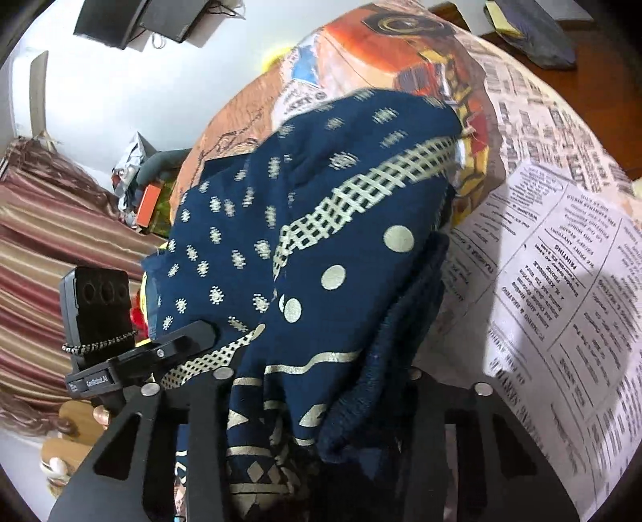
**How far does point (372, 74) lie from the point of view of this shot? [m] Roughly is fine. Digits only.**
0.25

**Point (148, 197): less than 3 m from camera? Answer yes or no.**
Yes.

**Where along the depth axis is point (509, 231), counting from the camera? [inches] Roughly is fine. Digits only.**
4

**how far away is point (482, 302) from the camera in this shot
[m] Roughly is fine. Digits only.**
0.10

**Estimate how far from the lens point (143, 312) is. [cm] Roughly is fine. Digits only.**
64

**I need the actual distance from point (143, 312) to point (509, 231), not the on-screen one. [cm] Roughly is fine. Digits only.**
85

